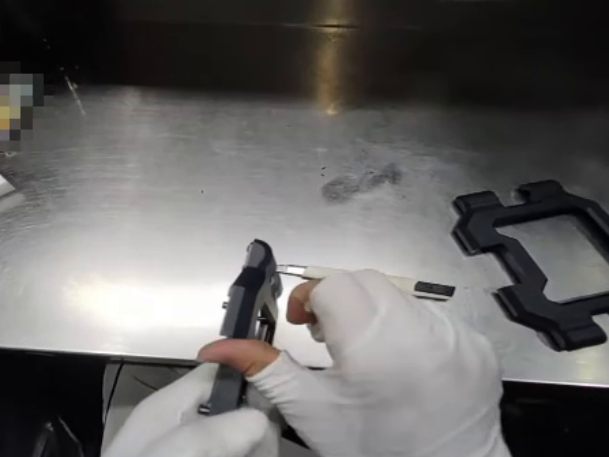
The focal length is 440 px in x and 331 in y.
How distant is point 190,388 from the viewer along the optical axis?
207 mm

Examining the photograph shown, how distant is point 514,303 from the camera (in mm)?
379

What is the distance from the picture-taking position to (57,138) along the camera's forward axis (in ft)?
1.54

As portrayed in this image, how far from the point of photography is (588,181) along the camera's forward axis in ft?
1.54

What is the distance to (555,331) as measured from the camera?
0.37 metres

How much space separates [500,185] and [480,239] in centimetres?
10.1

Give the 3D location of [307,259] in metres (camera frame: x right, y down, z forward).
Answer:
(0.001, 0.036, 0.386)

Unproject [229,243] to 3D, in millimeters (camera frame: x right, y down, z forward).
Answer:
(-69, 18, 393)

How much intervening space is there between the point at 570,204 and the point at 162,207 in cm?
38.3

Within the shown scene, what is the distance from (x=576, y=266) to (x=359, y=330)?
0.32 metres

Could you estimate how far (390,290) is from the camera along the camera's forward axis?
0.635 feet

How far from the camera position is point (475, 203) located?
0.43 meters

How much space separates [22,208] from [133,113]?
19.5 centimetres

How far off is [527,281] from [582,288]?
0.05m

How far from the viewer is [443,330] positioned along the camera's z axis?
190 mm

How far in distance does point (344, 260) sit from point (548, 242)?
187 millimetres

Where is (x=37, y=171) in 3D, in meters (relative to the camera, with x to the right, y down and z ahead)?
(-0.278, -0.078, 0.437)

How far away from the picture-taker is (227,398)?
20.4cm
